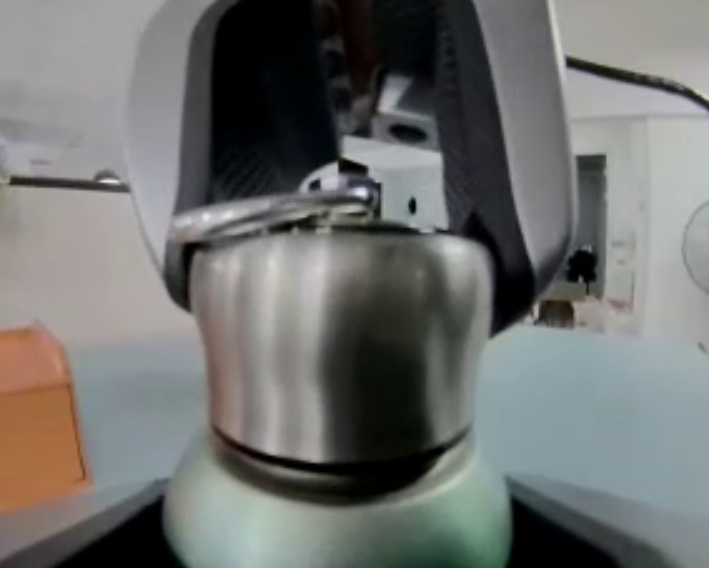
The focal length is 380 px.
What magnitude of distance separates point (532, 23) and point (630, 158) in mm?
3614

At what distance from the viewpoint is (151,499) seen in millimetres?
76

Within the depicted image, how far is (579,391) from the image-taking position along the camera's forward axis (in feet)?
1.212

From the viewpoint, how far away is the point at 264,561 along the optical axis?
0.060 meters

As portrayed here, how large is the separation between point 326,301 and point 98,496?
0.081m

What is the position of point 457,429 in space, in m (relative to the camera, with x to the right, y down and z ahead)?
(0.022, 0.030, 0.075)

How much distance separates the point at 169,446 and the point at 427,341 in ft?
0.853

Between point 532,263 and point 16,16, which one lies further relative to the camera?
point 16,16

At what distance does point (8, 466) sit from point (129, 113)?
204 mm

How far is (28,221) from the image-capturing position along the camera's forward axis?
42.3 cm

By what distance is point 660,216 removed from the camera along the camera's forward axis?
103.50 inches

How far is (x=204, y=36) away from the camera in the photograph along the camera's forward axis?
3.21 inches

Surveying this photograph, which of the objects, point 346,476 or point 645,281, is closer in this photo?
point 346,476

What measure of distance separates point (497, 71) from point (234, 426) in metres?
0.091

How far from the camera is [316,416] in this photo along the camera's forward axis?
0.064 meters

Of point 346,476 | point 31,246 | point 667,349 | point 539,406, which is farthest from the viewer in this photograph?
point 667,349

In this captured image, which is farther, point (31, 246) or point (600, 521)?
point (31, 246)

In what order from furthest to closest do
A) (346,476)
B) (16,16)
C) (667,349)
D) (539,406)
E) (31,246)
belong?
1. (16,16)
2. (667,349)
3. (31,246)
4. (539,406)
5. (346,476)

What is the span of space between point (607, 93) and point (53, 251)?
381.3 cm

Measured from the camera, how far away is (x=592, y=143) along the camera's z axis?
2899 millimetres

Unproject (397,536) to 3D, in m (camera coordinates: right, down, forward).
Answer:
(0.009, 0.047, 0.062)

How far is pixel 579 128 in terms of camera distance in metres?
2.947

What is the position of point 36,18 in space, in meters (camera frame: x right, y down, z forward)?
(-2.675, -2.367, 2.226)
